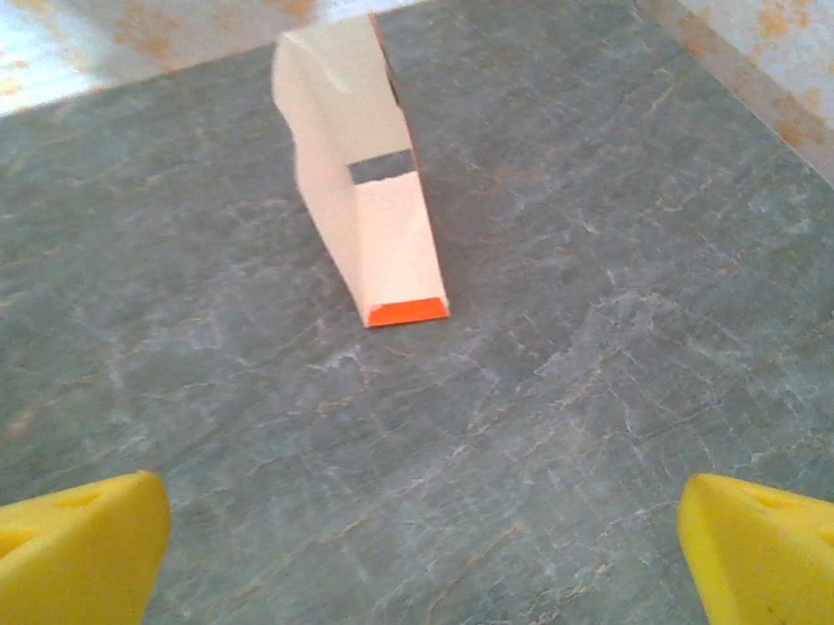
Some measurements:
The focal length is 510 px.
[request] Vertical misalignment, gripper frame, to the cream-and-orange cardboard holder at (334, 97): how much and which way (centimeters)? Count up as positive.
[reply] +5.2
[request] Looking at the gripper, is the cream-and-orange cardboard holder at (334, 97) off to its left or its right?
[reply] left
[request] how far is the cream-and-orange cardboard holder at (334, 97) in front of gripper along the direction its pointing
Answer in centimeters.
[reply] 27.7
